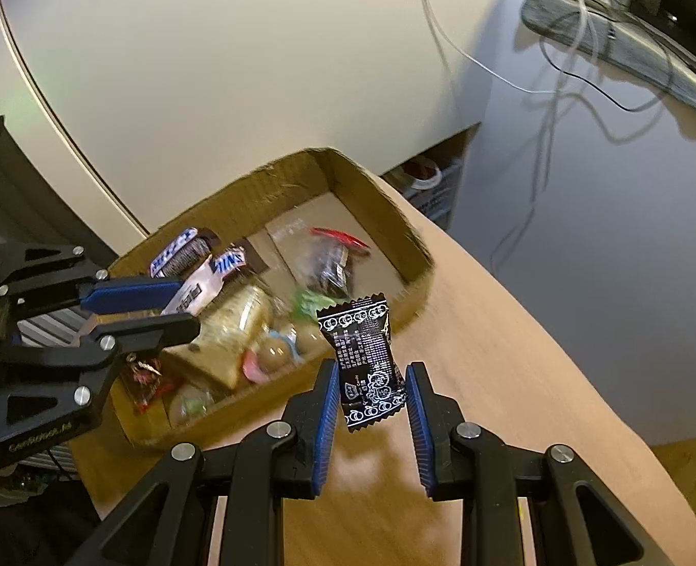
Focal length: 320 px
Input: The spot at [524, 126] — depth?
A: 209 cm B: 48 cm C: 434 cm D: 101 cm
Output: B
Input: The spot at [352, 396] — depth?
A: 12 cm B: 7 cm
Output: A
Input: The spot at [602, 419] — depth?
A: 28 cm B: 18 cm
Output: B
Input: The spot at [193, 420] — depth?
A: 17 cm B: 37 cm C: 8 cm
Output: A
Input: The spot at [355, 439] — depth?
A: 21 cm B: 12 cm
Output: A
Input: The spot at [243, 331] — depth?
A: 11 cm B: 22 cm
Output: B
Input: Tell me the distance from the camera to the spot at [161, 389].
A: 11 cm B: 21 cm C: 6 cm
Output: B
